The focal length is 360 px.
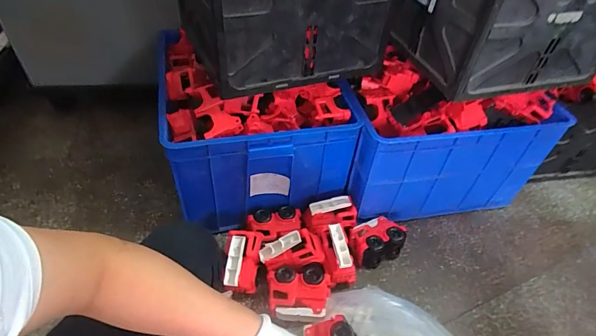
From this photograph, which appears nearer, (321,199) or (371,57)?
(371,57)

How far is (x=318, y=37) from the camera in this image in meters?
0.80

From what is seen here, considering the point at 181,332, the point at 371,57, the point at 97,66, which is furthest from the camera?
the point at 97,66

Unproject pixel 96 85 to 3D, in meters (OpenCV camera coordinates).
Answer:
(-0.769, -0.314, 1.359)

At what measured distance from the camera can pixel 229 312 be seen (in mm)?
409

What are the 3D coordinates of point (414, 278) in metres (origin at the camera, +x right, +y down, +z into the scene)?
(0.328, 0.311, 1.005)

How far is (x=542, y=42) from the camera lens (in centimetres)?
79.8

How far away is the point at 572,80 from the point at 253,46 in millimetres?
828

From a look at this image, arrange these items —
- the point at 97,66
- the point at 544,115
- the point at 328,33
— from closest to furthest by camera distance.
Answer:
1. the point at 328,33
2. the point at 544,115
3. the point at 97,66

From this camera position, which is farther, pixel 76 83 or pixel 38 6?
pixel 76 83

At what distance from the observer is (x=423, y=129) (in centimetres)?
94.4

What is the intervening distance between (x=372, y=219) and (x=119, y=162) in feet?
3.01

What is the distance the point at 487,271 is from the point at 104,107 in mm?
1445

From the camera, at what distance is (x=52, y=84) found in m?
1.33

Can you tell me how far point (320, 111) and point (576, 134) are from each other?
0.88 m

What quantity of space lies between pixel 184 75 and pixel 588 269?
1324 mm

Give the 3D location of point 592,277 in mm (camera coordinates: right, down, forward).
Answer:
(868, 323, 1048)

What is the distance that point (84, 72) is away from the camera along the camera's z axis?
1.34 m

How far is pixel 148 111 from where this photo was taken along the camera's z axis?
1392 mm

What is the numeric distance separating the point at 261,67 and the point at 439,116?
48.2 cm

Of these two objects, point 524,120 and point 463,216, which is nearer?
point 524,120

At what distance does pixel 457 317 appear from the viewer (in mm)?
932

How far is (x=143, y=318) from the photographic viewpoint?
1.263ft
